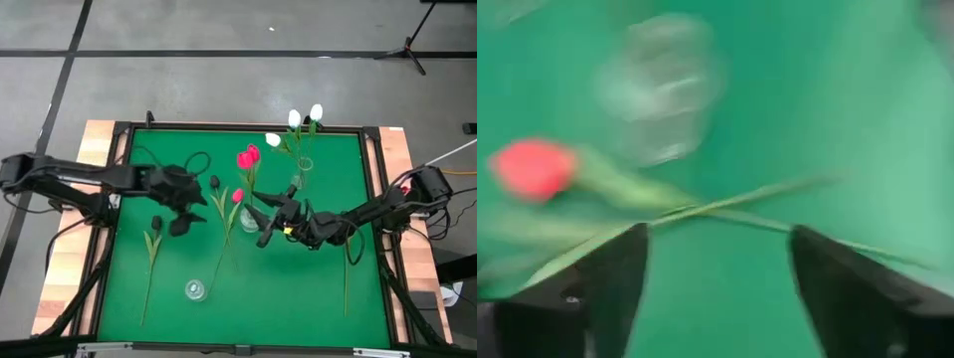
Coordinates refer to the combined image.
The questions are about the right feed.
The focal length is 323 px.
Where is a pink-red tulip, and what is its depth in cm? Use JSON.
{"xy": [530, 166], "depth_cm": 22.8}
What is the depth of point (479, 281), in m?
0.22
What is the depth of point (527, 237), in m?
0.24
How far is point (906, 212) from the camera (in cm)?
28.6
